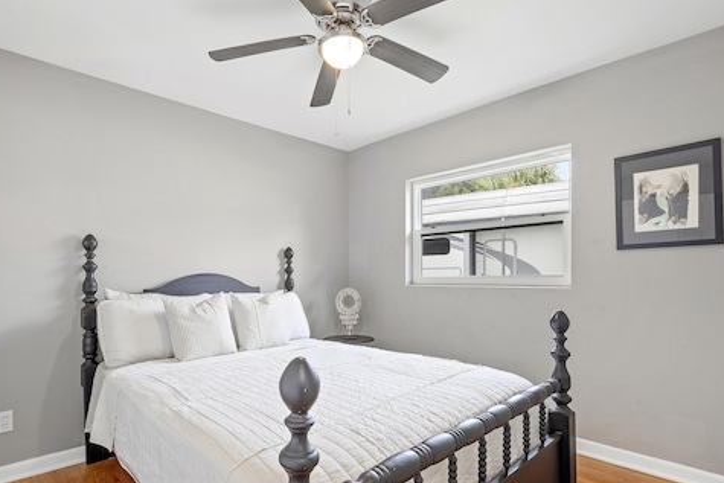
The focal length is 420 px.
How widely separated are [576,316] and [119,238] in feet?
10.3

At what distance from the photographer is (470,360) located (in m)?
3.38

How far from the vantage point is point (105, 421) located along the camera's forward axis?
2.13 meters

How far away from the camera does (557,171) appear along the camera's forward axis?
3.19 m

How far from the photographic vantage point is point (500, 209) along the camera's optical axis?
11.4 feet

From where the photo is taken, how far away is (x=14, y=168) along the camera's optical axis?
2358mm

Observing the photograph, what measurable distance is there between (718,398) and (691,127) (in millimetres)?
1507

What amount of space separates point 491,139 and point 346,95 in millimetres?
1177

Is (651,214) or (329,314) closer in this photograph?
(651,214)

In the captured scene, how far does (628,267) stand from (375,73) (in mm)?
2014

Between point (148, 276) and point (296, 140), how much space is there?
192 centimetres

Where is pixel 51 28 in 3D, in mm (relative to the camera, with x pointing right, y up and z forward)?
(-1694, 1154, 2218)

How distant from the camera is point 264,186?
148 inches

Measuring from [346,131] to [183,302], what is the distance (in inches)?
86.4

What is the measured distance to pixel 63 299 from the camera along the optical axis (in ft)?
8.14

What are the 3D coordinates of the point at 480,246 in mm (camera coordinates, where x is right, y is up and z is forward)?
(969, -52, 3585)

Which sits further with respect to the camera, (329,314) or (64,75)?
(329,314)

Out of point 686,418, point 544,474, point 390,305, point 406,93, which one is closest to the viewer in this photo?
point 544,474

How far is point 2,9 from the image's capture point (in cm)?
205

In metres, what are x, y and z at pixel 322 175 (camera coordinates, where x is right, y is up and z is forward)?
(-0.42, 0.65, 4.29)

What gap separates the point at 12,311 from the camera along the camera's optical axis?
2.28 meters

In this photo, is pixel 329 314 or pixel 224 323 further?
pixel 329 314

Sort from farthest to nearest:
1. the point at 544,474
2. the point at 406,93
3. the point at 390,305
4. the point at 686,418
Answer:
the point at 390,305
the point at 406,93
the point at 686,418
the point at 544,474
